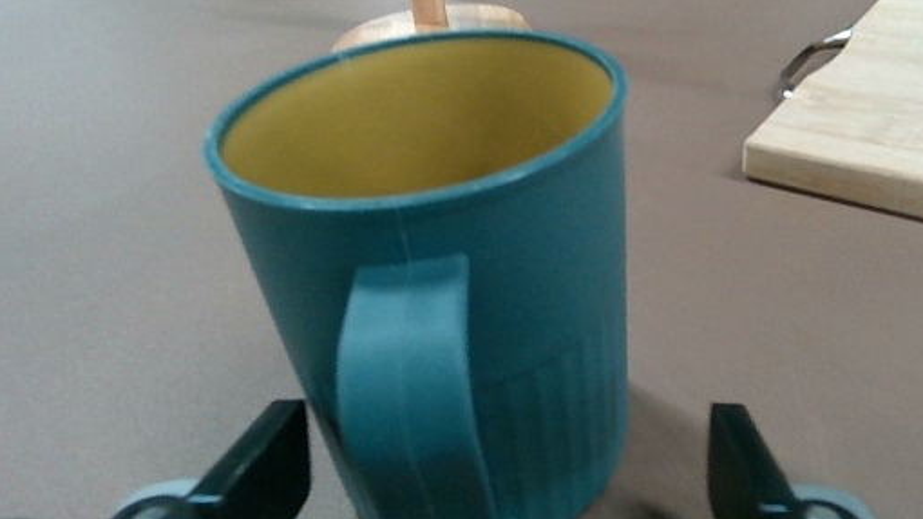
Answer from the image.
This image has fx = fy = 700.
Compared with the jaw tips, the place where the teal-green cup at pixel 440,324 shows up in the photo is higher.
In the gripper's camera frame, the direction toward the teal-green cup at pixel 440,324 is up.
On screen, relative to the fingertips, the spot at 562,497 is lower.
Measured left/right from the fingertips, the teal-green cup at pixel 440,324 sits 0.6cm left.
